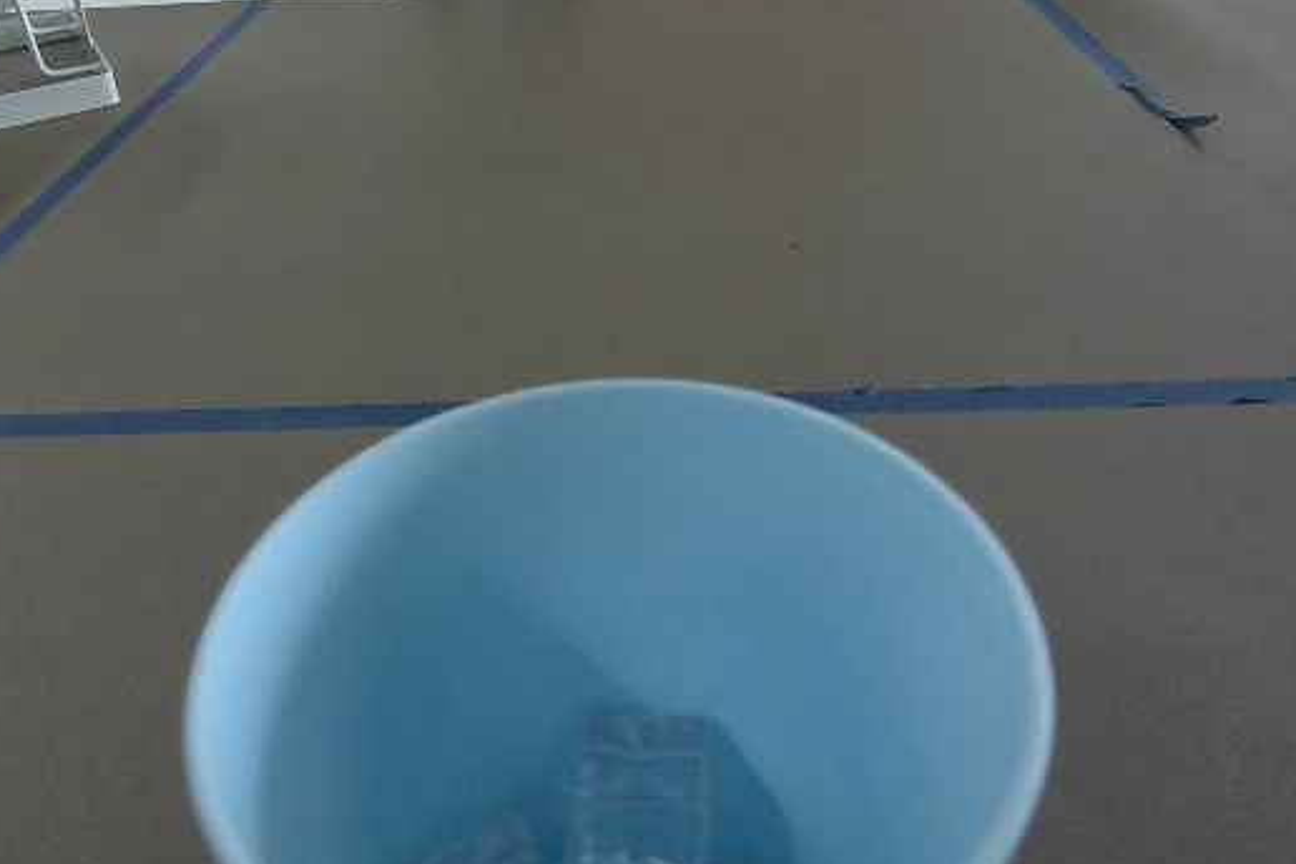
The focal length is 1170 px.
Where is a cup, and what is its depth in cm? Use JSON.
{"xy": [707, 551], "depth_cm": 15.8}
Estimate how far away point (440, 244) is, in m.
0.37
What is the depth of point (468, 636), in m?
0.15
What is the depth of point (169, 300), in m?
0.35
